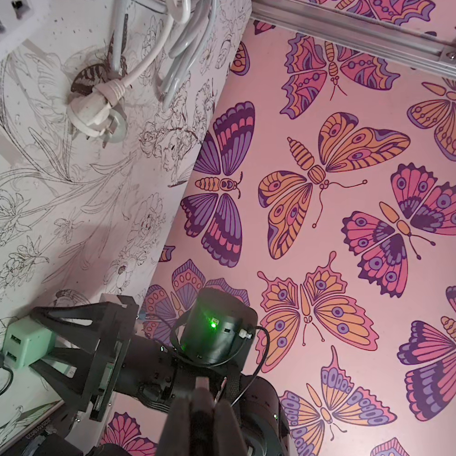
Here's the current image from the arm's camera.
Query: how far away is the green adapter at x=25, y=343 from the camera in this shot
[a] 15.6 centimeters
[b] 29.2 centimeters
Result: [b] 29.2 centimeters
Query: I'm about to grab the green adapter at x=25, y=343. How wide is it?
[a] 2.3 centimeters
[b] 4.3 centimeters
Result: [b] 4.3 centimeters
